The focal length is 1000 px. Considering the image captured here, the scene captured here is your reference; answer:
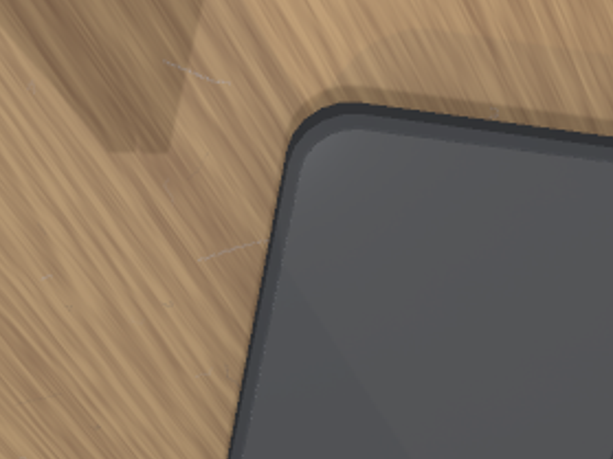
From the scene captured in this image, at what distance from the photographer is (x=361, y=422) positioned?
0.190 metres

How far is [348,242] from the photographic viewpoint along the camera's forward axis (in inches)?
6.68

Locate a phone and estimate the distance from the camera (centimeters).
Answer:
(433, 396), 18.8 centimeters

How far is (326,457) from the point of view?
0.634 feet

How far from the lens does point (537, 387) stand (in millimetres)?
189

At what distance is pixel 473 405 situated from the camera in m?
0.190
